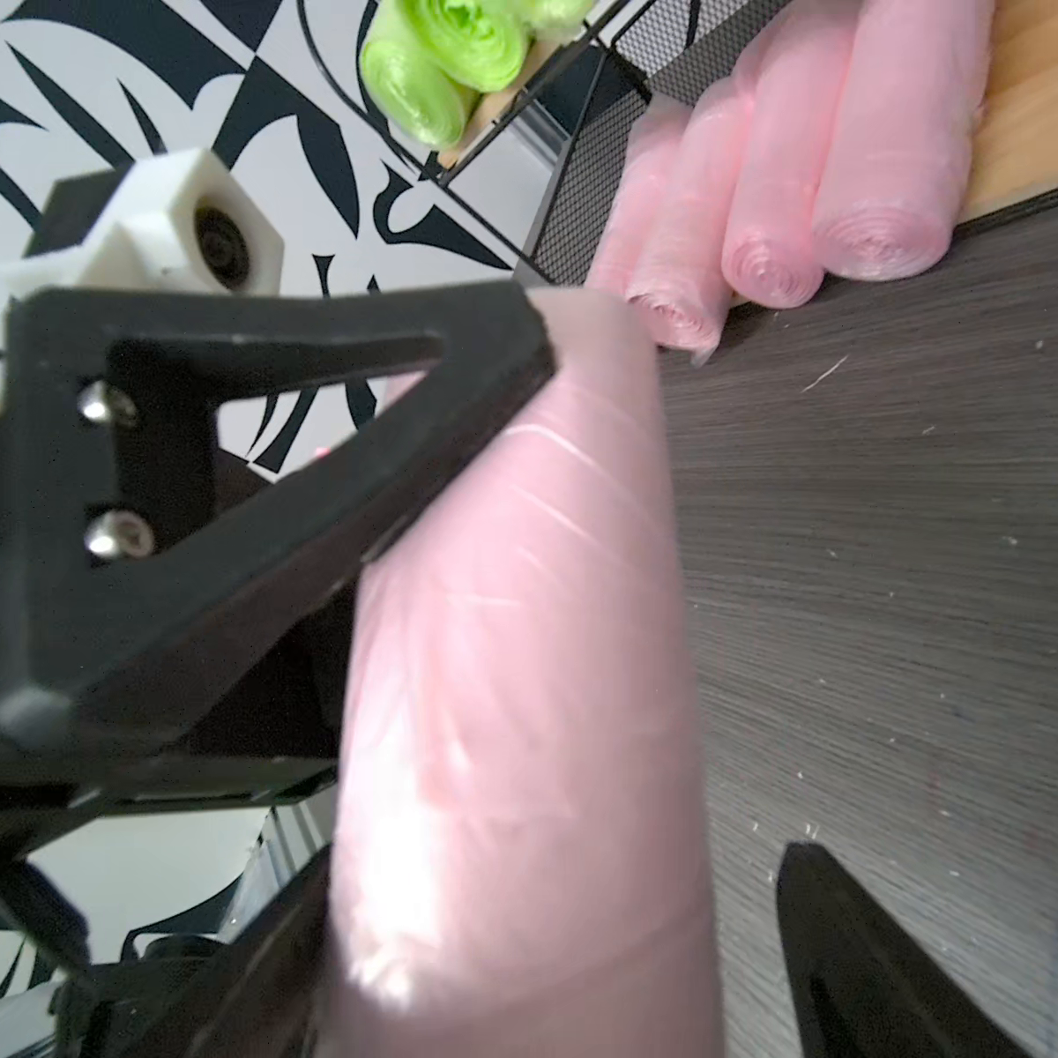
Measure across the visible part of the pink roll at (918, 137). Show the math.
Physical size ≈ 5.3 cm
Edge pixels: (836, 119), (971, 150)
Size in the image = √((971 - 836)² + (150 - 119)²) = 139 px
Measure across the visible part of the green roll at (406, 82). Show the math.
Physical size ≈ 3.3 cm
Edge pixels: (378, 107), (433, 60)
Size in the image = √((433 - 378)² + (107 - 60)²) = 72 px
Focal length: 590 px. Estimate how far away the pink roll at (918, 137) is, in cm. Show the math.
Depth = focal length · physical size / size in the image = 590 · 5.3 / 139 = 22.5 cm
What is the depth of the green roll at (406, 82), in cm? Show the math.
Depth = focal length · physical size / size in the image = 590 · 3.3 / 72 = 27.0 cm
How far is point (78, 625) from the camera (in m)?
0.069
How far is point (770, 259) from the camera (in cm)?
26.5
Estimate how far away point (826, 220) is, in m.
0.237
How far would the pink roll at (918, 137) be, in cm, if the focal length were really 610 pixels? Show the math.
Depth = focal length · physical size / size in the image = 610 · 5.3 / 139 = 23.3 cm
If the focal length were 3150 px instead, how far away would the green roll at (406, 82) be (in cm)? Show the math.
Depth = focal length · physical size / size in the image = 3150 · 3.3 / 72 = 144.4 cm
